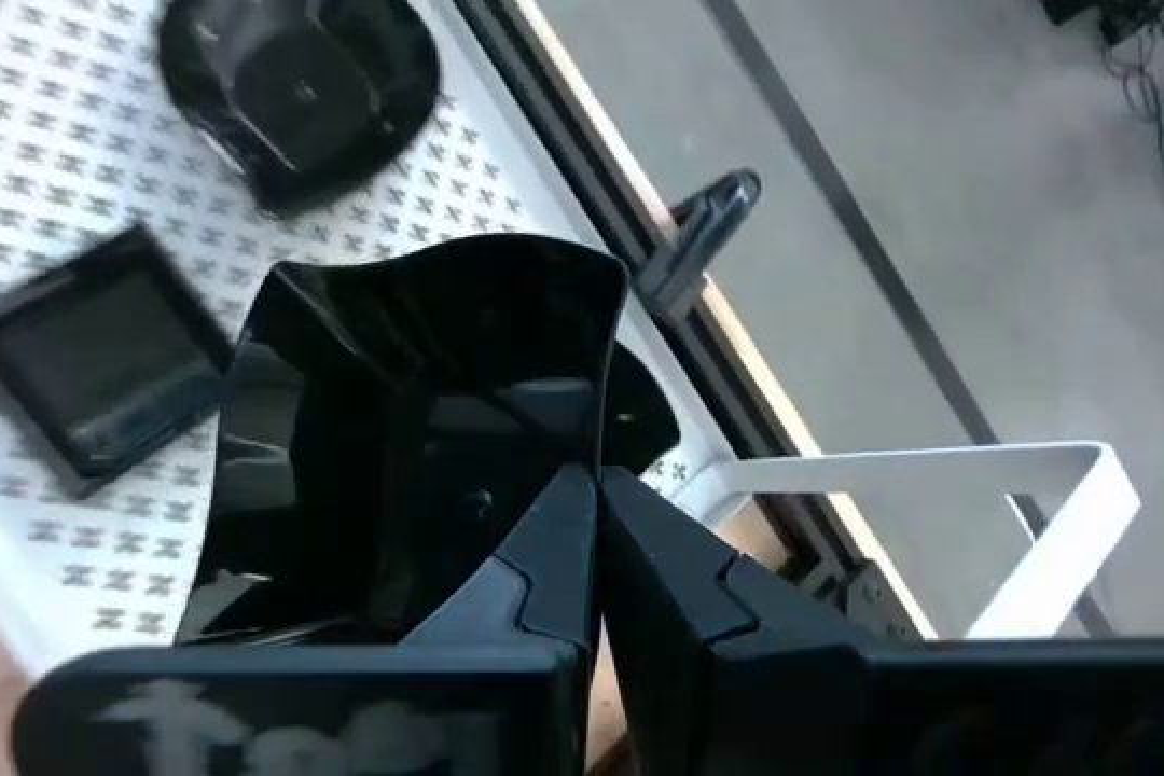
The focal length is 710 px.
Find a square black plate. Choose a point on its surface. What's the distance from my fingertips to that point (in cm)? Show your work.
Where the fingertips would meet: at (610, 504), depth ≈ 10.9 cm
Square black plate: at (98, 352), depth ≈ 21.0 cm
Forward = object depth - fingertip depth = 21.0 - 10.9 = 10.1 cm
Right of the fingertips ≈ -14.4 cm
Down from the fingertips ≈ -2.8 cm
Total distance = √(forward² + right² + down²) = √(10.1² + (-14.4)² + (-2.8)²) = 17.8 cm
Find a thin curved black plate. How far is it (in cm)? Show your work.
Pixel: (302, 89)
Edge pixels: (179, 107), (432, 107)
Apparent size = 432 - 179 = 253 px
Physical size ≈ 8.0 cm
Depth = focal length · physical size / apparent size = 710 · 8.0 / 253 = 22.5 cm
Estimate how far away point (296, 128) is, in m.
0.232
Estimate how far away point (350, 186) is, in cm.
23.2
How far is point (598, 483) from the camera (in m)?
0.098
